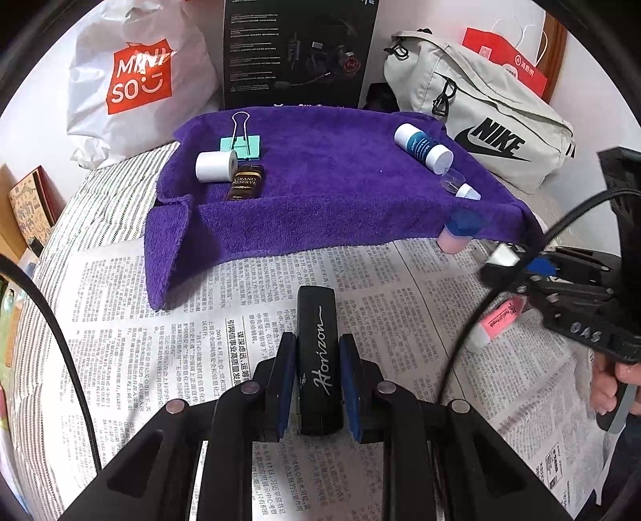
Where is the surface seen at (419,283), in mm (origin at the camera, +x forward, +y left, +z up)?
(159, -71, -2)

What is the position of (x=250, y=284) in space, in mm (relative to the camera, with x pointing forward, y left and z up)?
(146, 40, -3)

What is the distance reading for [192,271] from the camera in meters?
0.142

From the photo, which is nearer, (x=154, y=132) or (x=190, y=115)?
(x=154, y=132)

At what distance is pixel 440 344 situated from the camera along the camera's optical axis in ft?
0.439

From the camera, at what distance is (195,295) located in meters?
0.137

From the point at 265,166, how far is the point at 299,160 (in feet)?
0.116

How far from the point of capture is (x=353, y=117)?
0.271 m

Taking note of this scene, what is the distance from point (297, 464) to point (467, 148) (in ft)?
1.413

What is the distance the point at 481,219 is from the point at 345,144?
18.1 cm

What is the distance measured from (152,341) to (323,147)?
9.83 inches

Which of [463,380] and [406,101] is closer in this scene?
[463,380]

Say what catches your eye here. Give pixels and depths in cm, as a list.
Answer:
- white tape roll (215, 166): 17.6 cm
- newspaper (160, 340): 11.8 cm
- pink highlighter (494, 322): 13.3 cm
- green binder clip (241, 142): 21.3 cm

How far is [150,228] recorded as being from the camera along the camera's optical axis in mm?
119

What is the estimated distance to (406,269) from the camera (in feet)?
0.540

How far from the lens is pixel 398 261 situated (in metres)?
0.169

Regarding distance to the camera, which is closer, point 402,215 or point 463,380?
point 463,380

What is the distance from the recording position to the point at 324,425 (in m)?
0.097
